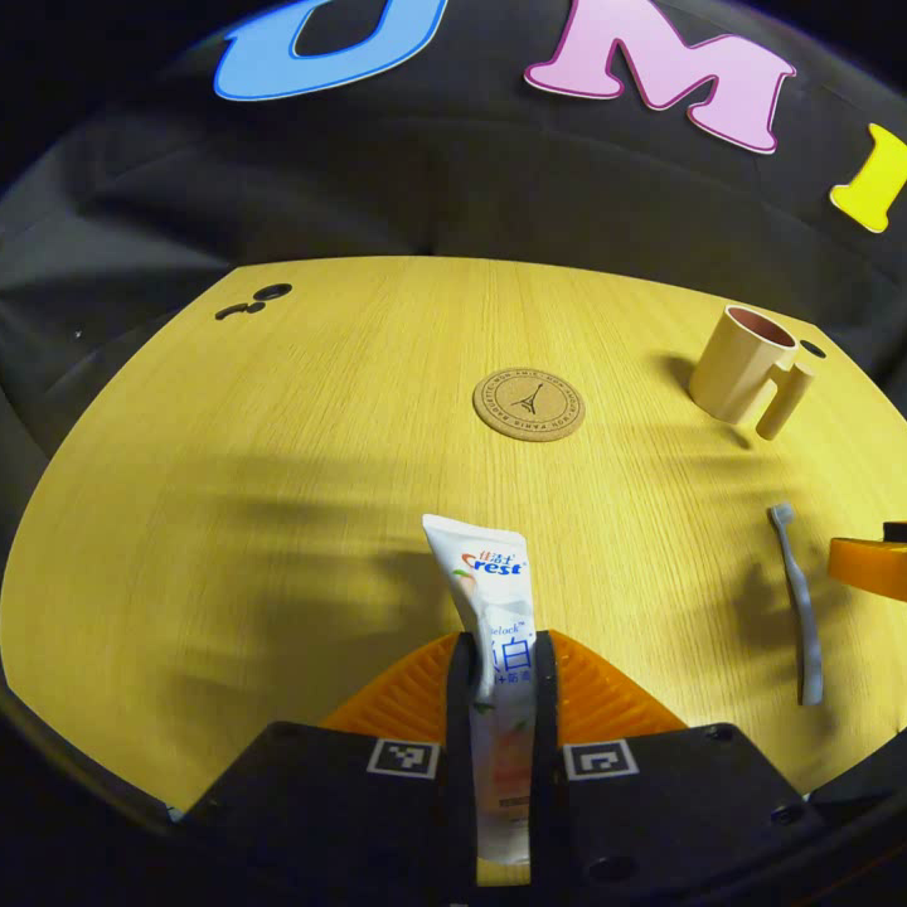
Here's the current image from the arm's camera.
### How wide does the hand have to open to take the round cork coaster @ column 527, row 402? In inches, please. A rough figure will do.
4 inches

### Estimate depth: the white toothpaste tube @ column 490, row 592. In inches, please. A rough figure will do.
5 inches

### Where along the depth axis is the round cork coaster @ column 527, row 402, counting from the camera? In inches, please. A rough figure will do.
13 inches

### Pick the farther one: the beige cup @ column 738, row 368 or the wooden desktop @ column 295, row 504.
the beige cup

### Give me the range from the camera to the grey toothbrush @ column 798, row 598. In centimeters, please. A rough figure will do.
22 centimeters

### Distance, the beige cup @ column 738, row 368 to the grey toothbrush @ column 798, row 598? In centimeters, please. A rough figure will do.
22 centimeters

